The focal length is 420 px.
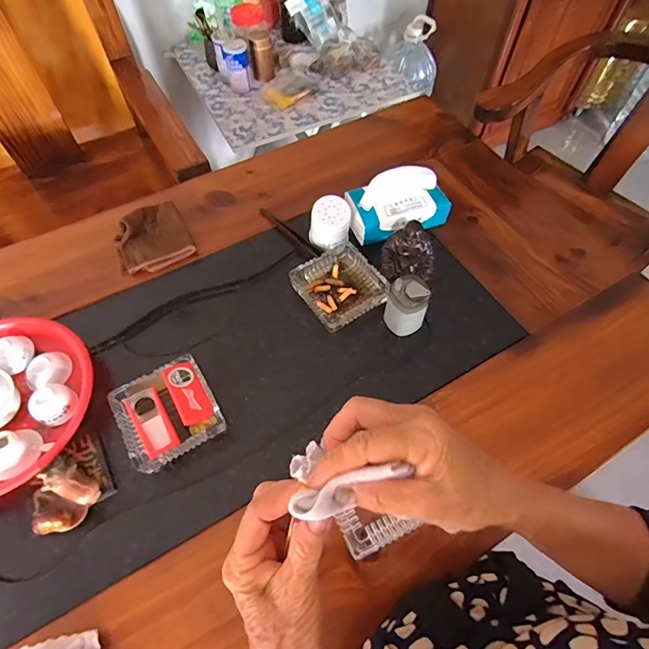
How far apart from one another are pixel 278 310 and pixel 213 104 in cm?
83.3

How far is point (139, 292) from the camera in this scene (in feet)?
2.234

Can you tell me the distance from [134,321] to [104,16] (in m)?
0.946

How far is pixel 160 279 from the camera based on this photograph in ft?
2.288

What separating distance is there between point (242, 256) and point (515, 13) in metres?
1.350

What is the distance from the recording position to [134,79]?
3.670 feet

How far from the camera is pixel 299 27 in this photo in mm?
1283

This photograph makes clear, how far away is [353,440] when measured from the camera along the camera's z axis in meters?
0.255

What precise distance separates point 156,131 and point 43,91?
36.7 cm

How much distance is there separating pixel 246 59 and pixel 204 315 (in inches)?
34.28

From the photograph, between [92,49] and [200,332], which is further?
[92,49]

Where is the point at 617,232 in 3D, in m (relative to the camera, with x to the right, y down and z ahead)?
(0.845, -0.264, 1.206)

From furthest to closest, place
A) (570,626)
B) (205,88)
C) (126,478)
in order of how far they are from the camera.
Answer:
1. (205,88)
2. (126,478)
3. (570,626)

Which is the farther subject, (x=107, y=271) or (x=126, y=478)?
(x=107, y=271)

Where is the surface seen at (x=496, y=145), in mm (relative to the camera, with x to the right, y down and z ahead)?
(762, -789, 1852)

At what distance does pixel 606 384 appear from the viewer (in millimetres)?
582

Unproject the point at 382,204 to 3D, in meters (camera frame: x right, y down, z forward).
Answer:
(0.095, -0.197, 0.685)

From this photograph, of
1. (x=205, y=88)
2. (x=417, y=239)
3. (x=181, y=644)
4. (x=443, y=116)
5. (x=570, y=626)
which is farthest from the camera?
(x=205, y=88)

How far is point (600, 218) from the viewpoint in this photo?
122.7 cm

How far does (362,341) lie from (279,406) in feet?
0.524

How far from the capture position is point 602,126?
1.950 metres

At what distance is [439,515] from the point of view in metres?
0.247

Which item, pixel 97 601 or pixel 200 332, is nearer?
pixel 97 601
